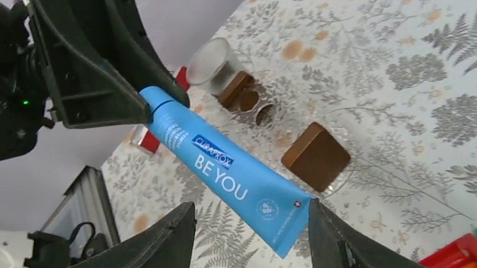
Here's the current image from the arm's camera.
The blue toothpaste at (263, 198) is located 2.2 inches from the end effector's fingertips.
